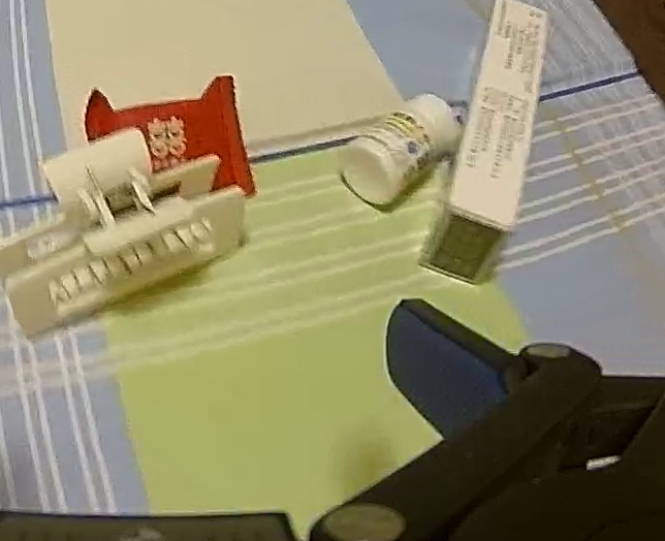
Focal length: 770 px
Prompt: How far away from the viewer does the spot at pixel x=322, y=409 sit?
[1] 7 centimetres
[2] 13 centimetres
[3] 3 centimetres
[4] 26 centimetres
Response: 4

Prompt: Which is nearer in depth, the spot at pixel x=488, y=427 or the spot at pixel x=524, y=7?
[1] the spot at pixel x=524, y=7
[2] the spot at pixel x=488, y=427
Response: 2

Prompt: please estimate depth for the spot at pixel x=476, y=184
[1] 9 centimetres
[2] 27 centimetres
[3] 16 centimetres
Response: 2

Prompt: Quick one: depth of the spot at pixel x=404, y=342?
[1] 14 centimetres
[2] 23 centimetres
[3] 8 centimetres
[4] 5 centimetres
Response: 1

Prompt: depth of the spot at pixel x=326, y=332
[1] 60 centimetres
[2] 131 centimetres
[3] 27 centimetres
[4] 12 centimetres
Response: 3

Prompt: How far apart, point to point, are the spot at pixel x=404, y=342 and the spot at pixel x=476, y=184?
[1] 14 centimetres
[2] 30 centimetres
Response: 1

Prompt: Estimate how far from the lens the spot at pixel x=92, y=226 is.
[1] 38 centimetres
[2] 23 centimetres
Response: 2

